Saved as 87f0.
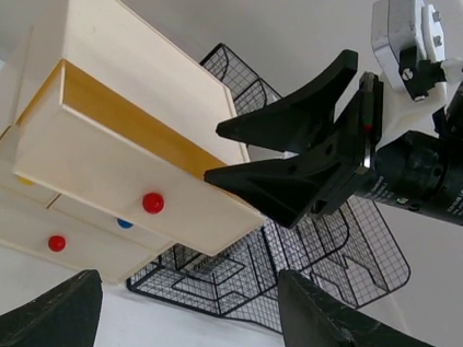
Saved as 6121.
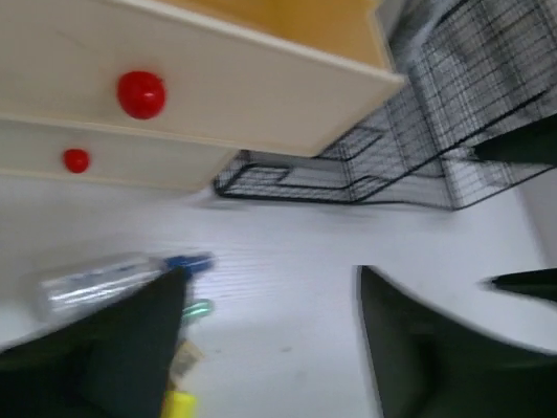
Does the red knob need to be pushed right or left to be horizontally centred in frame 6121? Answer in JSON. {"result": "right"}
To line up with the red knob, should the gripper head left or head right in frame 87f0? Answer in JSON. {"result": "left"}
